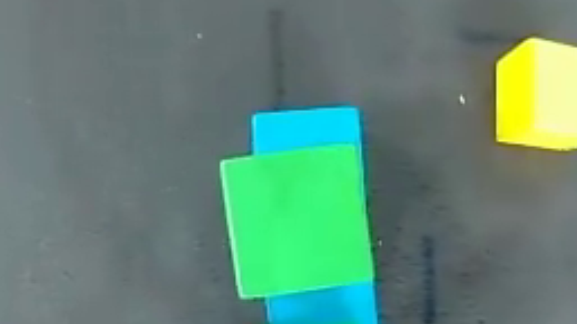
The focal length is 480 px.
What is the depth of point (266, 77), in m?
0.158
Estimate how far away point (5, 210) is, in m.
0.154
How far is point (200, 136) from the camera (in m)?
0.157
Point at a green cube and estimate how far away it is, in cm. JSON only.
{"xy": [297, 226], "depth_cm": 9.8}
